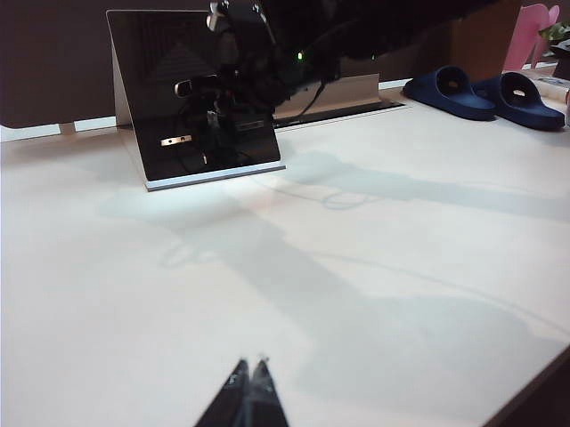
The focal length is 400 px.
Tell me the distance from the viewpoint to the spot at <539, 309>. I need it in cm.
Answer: 35.3
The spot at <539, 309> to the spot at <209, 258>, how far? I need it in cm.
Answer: 30.0
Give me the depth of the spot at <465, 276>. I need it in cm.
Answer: 38.8
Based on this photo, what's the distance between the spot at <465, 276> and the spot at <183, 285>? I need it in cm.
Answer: 26.4
